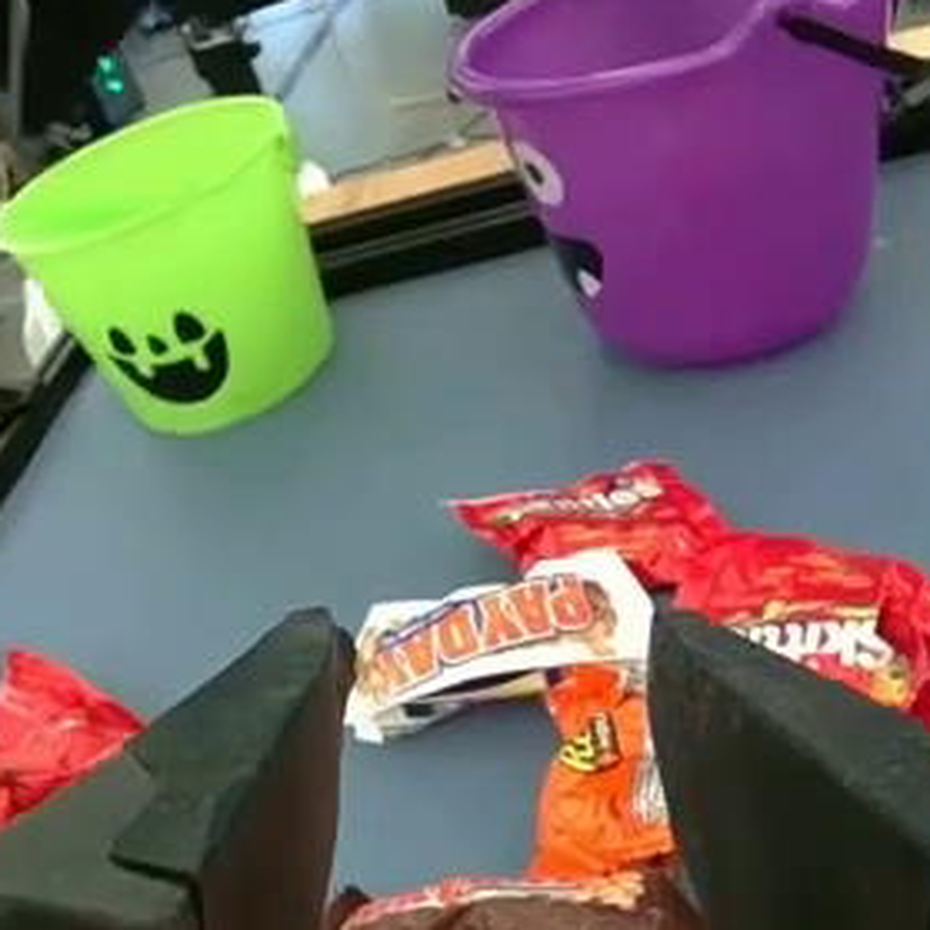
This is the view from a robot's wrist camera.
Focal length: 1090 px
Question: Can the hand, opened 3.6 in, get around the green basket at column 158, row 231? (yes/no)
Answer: No

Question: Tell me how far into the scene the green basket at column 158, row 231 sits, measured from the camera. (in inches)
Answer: 17.6

